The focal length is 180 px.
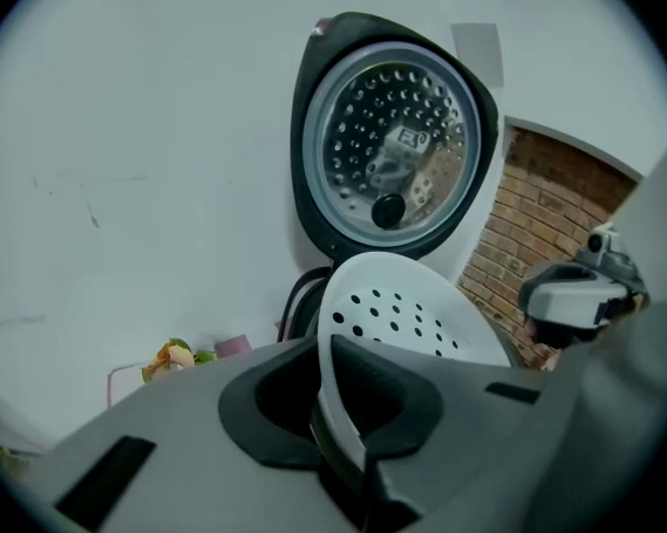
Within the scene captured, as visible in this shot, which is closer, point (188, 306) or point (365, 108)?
point (365, 108)

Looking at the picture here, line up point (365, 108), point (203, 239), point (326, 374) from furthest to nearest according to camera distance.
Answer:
point (203, 239), point (365, 108), point (326, 374)

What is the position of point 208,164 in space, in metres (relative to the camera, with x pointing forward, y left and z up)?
(0.150, 0.138, 0.112)

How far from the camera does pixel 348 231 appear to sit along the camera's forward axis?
0.675ft

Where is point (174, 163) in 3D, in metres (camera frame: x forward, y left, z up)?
(0.126, 0.167, 0.107)

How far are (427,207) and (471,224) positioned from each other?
0.485 meters

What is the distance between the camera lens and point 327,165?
156 mm

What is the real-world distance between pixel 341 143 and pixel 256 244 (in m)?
0.176

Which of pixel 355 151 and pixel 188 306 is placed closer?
pixel 355 151

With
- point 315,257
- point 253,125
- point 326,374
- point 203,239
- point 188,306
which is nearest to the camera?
point 326,374

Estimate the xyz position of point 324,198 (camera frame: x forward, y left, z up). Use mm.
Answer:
(174, 9, 70)

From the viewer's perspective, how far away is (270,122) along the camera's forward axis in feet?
0.540

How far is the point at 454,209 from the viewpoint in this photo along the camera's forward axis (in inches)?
8.75

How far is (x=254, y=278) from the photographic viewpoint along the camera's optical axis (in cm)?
26.7

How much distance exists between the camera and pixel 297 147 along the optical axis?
130mm

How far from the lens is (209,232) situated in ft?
0.626

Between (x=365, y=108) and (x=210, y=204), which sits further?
(x=210, y=204)

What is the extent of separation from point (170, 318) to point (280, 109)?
331 millimetres

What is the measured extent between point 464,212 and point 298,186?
0.773 feet

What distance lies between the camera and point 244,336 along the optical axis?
1.034ft

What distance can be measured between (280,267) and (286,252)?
1.15 inches

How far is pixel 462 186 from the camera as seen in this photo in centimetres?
20.4

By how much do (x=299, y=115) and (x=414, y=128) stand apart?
0.405 ft
